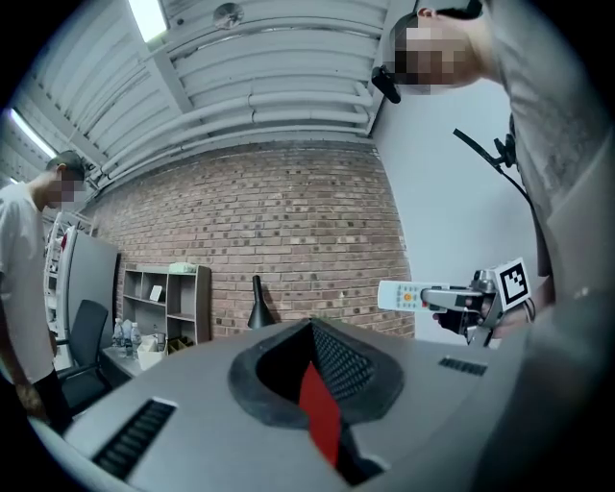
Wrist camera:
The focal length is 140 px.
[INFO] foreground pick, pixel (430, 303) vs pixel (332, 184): pixel (430, 303)
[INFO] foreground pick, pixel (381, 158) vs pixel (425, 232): pixel (425, 232)
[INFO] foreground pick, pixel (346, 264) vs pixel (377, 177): pixel (346, 264)
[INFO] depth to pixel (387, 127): 103 cm
